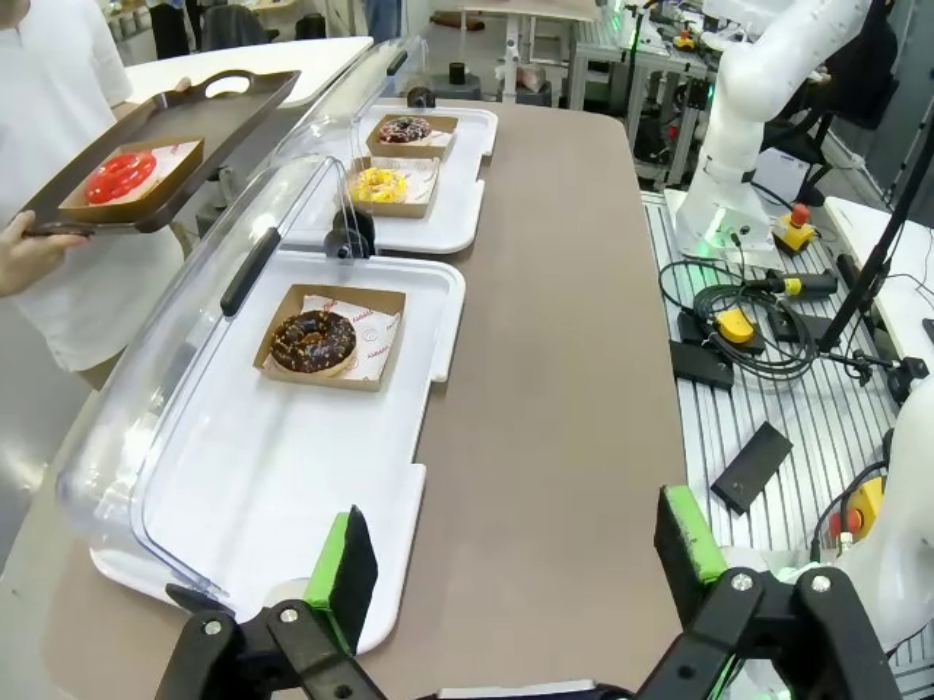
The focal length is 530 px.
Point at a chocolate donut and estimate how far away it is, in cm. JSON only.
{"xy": [315, 341], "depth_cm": 54.4}
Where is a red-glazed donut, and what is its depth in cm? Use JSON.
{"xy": [124, 171], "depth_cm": 45.5}
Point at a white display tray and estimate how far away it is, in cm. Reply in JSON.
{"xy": [257, 458], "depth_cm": 48.7}
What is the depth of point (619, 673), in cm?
36.6
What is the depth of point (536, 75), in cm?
238.3
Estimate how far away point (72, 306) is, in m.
0.65
